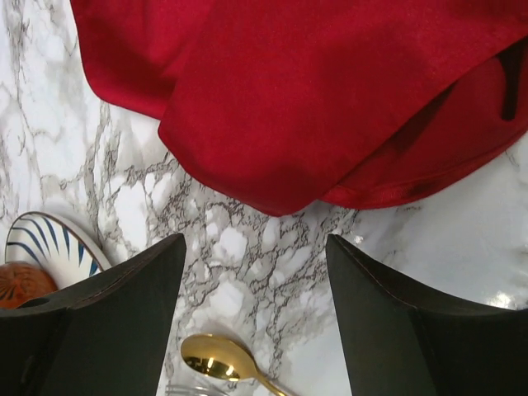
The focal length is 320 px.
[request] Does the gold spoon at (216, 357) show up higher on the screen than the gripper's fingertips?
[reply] No.
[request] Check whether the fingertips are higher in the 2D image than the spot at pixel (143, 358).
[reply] Yes.
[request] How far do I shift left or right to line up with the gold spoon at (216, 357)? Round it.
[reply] 0.03 m to the left.
